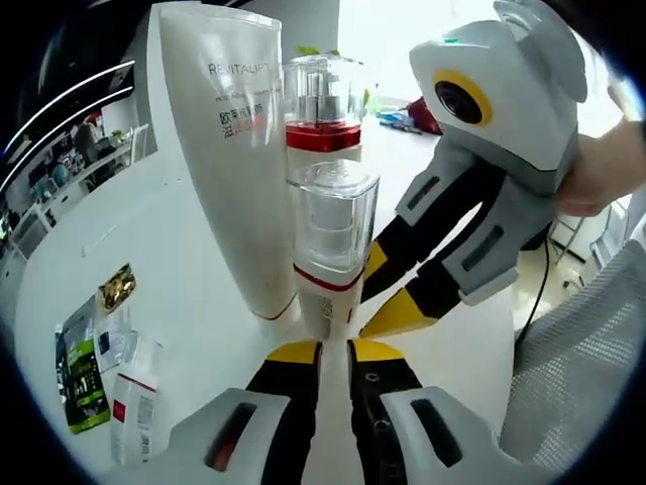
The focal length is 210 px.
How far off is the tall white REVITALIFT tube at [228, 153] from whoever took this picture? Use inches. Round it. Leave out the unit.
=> 2
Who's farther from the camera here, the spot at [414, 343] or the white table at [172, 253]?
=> white table at [172, 253]
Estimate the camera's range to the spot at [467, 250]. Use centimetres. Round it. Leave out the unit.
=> 8
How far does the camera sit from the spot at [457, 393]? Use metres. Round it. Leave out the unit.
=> 0.10
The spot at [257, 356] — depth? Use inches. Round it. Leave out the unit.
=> 5
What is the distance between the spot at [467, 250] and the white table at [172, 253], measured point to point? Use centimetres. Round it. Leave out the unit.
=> 28
